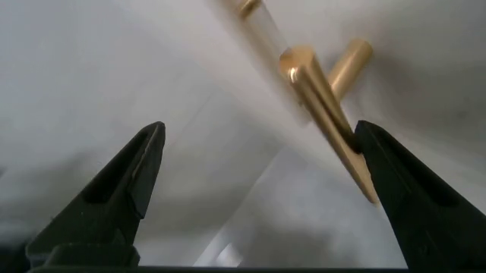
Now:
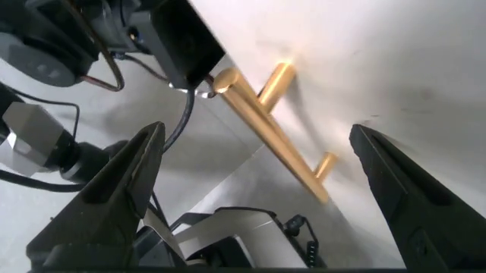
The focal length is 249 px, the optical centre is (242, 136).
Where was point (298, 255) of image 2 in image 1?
out of view
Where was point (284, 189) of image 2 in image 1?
[284, 234]
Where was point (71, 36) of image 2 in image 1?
out of view
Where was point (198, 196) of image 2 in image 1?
[194, 254]
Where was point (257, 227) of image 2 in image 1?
out of view
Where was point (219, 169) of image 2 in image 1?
[212, 222]
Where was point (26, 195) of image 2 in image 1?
out of view
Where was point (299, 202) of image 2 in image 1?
[303, 247]
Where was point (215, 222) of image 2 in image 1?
out of view
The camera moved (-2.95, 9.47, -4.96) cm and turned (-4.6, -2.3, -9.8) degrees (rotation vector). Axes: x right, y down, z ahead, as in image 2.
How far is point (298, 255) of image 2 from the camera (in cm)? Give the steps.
In image 1: out of view, so can't triangulate
Depth ≈ 54.3 cm
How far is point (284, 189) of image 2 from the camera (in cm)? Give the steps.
In image 1: (284, 234)
Lens distortion: small
With the camera's turn undone = (284, 234) rotated by (4.6, 2.3, 9.8) degrees = (278, 219)
Shift in y = 219 - 189 = 30 px
Pixels from centre = 219 - 136 = 83 px
Depth = (focal length × move down - pixels from centre × move ahead) / shift = (249 × 9.47 - 83 × (-4.96)) / 30 = (2358.03 - (-411.68)) / 30 = 2769.71 / 30 = 92.3 cm
